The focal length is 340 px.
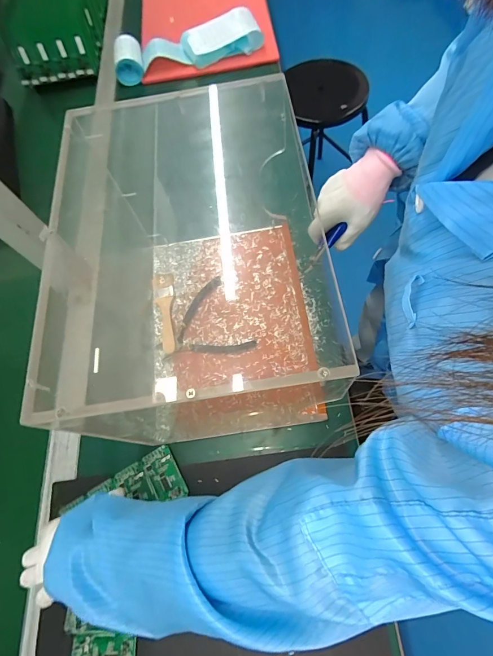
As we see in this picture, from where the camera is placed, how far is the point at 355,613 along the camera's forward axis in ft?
0.632

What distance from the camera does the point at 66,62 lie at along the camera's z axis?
84.8cm

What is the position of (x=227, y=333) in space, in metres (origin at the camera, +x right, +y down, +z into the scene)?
(-0.029, 0.009, 0.535)

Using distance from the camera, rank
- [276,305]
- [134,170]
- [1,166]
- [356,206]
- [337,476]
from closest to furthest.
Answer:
1. [337,476]
2. [356,206]
3. [276,305]
4. [134,170]
5. [1,166]

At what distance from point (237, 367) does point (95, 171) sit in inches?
19.07

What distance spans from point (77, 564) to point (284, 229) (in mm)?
530

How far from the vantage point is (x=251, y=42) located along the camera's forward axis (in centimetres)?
82.4

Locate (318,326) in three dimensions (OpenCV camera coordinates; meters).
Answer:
(0.114, -0.003, 0.524)

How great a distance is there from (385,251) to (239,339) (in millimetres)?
252

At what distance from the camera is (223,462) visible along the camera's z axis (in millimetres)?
470

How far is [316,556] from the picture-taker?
0.195 meters

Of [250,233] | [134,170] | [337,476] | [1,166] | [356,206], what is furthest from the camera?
[1,166]

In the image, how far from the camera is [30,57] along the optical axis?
0.848m

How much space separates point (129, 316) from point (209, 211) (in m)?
0.379

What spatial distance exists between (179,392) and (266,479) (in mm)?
257

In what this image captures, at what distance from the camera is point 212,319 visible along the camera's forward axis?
0.549m

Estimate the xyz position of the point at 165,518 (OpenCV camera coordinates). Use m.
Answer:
(-0.065, 0.153, 0.275)

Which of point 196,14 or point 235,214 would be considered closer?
point 235,214

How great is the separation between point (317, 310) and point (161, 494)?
1.130 feet

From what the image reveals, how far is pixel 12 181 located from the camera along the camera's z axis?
3.116 feet

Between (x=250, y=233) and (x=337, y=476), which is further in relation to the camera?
(x=250, y=233)

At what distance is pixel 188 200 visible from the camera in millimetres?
850

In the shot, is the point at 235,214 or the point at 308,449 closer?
the point at 308,449
